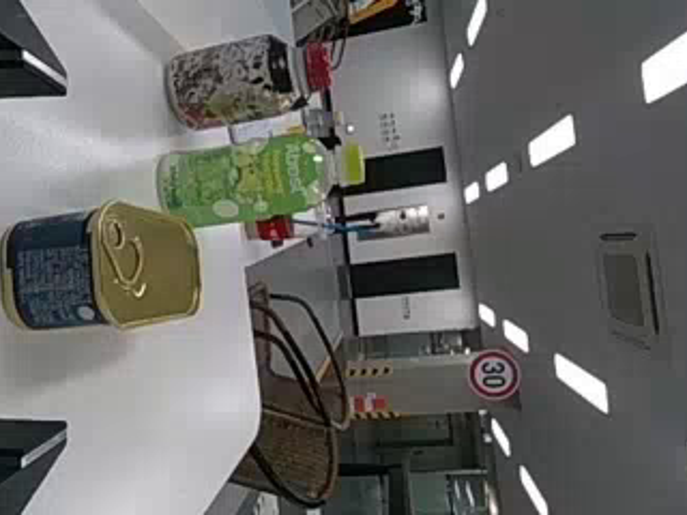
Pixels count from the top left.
Any idea how wide the can at <99, 265> is?
5 centimeters.

I want to know how far the can at <99, 265> is from the camera.
19 centimeters.

